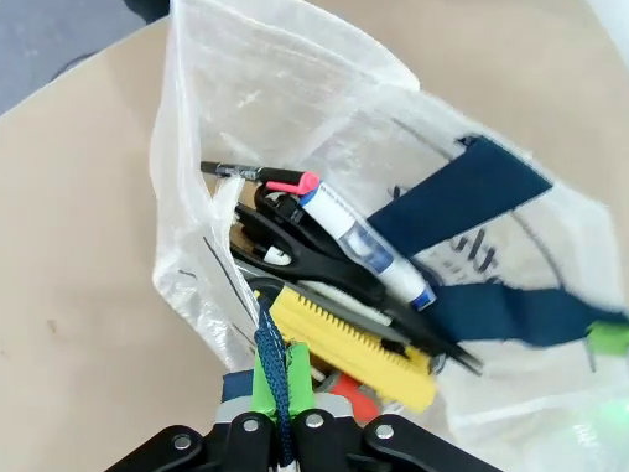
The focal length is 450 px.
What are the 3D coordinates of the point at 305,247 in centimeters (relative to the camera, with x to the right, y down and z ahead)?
(-0.5, 0.6, 25.1)

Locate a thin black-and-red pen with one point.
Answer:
(268, 177)

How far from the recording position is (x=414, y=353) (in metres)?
0.260

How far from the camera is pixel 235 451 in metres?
0.090

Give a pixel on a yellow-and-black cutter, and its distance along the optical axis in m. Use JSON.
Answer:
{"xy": [348, 348], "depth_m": 0.236}

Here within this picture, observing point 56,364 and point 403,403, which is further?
point 56,364

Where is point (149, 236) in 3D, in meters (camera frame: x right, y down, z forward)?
(-0.134, -0.001, 0.347)

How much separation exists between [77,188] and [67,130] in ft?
0.178

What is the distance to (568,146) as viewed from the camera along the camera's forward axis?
0.479 m

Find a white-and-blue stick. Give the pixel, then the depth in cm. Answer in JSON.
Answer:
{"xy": [360, 240], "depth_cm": 25.0}

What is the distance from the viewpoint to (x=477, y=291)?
24.7 centimetres

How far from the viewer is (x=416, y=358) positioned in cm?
26.0

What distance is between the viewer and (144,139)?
35.5 cm

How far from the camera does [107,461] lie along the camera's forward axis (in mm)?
311

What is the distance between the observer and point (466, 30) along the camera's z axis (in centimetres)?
45.8

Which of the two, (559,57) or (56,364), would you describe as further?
(559,57)

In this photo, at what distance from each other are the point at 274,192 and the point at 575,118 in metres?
0.444

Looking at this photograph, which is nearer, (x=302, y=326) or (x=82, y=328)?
(x=302, y=326)

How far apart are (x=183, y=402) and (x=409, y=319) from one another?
198mm

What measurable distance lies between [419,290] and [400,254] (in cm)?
2.5
